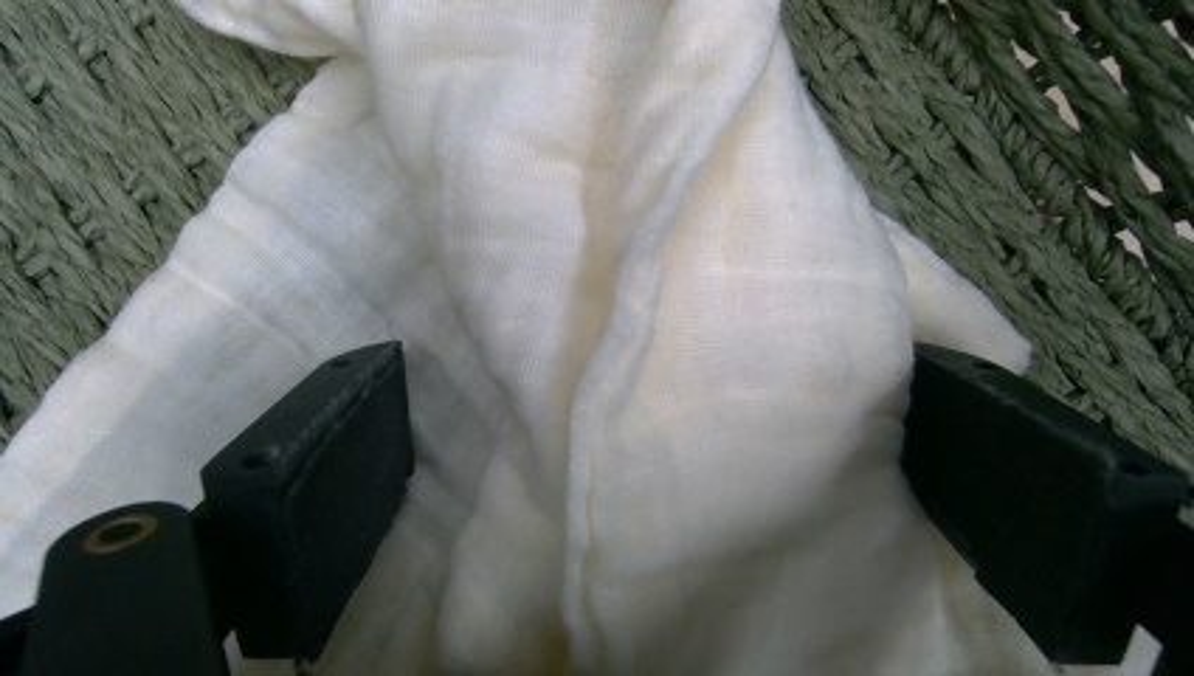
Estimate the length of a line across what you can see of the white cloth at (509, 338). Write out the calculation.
Physical span ~ 15.2 cm
Endpoints: (102, 338), (1020, 338)
Span in pixels = 1020 - 102 = 918 px
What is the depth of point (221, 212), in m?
0.106
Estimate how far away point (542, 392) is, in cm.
8.2
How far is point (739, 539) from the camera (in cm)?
8.1
